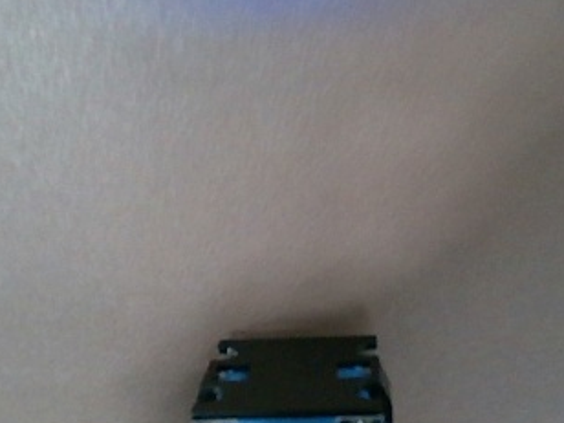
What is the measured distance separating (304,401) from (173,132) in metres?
0.057

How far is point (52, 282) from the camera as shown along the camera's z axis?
0.155m

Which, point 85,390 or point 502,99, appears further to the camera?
point 85,390

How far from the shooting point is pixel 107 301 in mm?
155

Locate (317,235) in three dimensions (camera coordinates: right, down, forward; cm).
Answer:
(0.8, 0.5, 14.6)

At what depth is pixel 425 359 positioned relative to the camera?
0.504 feet

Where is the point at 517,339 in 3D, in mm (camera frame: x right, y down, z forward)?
(52, 28, 150)

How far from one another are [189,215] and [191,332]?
0.090 ft

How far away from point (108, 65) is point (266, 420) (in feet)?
0.235

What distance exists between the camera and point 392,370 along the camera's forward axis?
15.5 cm

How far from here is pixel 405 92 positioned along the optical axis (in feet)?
0.439

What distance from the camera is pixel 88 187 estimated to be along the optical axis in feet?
0.480

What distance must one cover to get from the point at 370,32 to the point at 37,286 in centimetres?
8.7

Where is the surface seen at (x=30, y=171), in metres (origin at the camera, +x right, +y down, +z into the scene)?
(-0.049, -0.007, 0.146)

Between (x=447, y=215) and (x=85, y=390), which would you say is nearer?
(x=447, y=215)

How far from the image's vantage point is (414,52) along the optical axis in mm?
131

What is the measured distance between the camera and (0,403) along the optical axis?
0.167 metres

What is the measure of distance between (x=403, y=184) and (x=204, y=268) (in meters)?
0.045

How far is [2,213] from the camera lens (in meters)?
0.150
